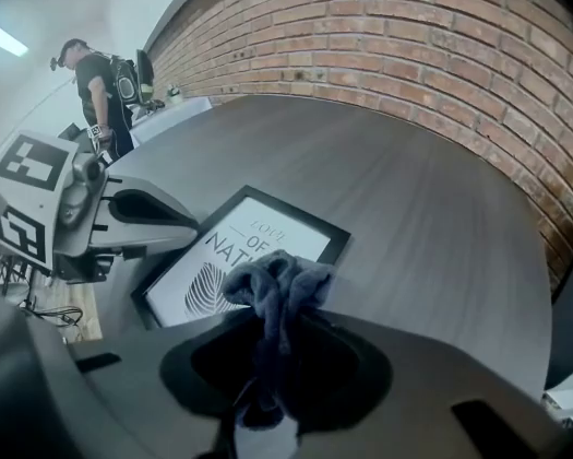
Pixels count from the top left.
Which one is less deep in the scene, the blue-grey cloth at pixel (275, 290) or the spot at (408, 242)? Tell me briefly.

The nearer one is the blue-grey cloth at pixel (275, 290).

need distance the blue-grey cloth at pixel (275, 290) to the spot at (317, 183)
Tell me briefly.

Roughly 18.3 centimeters.

Please identify which of the spot at (317, 183) and the spot at (293, 294) is nearest the camera. Tell me briefly.

The spot at (293, 294) is nearer the lens.

Depth-wise, the spot at (210, 270) or the spot at (239, 324): which comes first? Tell me briefly.

The spot at (239, 324) sits closer.

Please report the distance between the lens and the spot at (348, 126). Tell me briefly.

Close to 36.4 centimeters.

For the log: distance between the spot at (296, 225) and the spot at (210, 270)? Tell me briefly.

Approximately 10.7 centimeters.

Say whether the spot at (296, 225) is located less than 40 centimeters from the camera that shot this.

yes

What is the Euclidean distance between the spot at (408, 242) and the spot at (348, 126)? Tell me briefly.

Around 33.5 centimeters.

